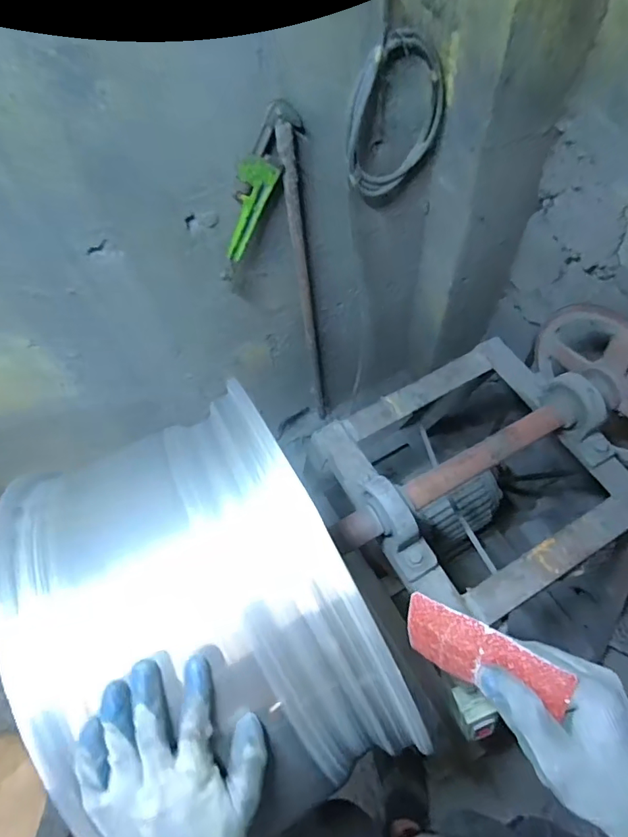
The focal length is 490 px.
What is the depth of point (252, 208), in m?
0.728
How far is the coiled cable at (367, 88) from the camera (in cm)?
74.7
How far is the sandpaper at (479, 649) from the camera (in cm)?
33.5
